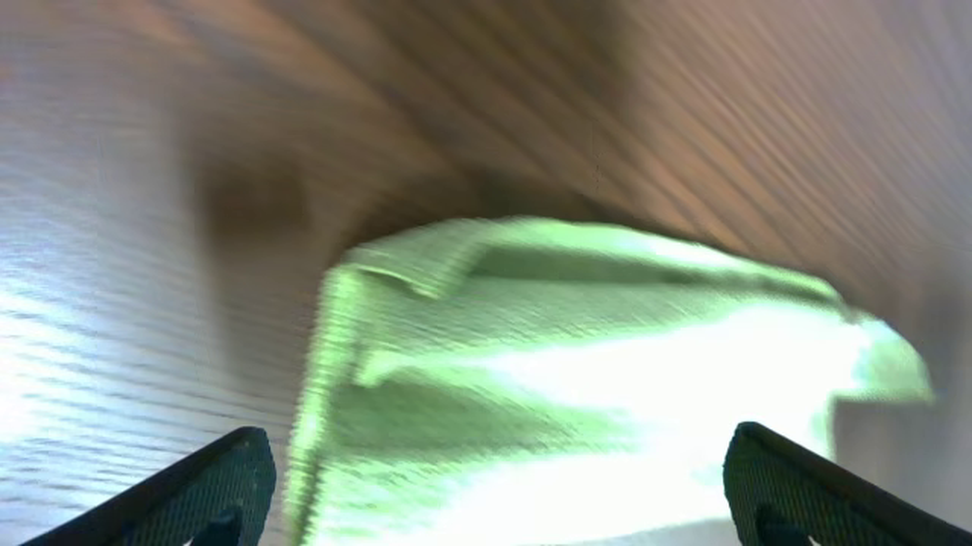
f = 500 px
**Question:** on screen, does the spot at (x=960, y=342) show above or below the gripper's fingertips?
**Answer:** above

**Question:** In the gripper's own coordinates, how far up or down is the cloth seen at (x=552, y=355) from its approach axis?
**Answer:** 4 centimeters down

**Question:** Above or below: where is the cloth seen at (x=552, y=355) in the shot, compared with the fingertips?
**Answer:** above

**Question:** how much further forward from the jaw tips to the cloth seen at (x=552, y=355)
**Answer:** 8 centimeters

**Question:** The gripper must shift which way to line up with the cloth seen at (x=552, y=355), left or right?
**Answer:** right

